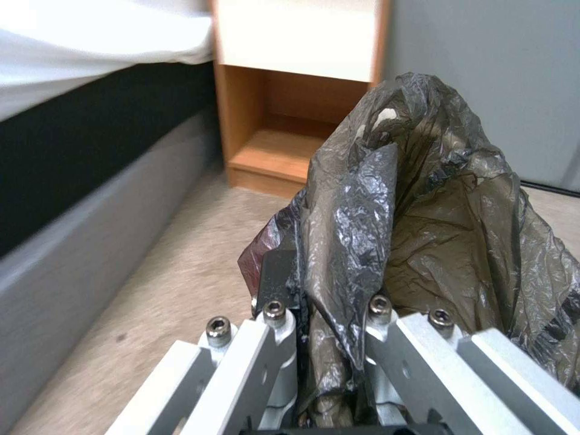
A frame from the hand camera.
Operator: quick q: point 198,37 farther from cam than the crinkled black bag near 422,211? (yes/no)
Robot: Yes
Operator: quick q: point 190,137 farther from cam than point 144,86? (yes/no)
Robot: Yes
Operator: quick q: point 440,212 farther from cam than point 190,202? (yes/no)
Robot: No
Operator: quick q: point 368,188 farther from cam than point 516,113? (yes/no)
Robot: No
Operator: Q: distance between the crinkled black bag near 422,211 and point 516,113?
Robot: Looks like 0.826 m.
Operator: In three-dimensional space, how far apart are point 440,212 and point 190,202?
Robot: Looks like 0.754 m.
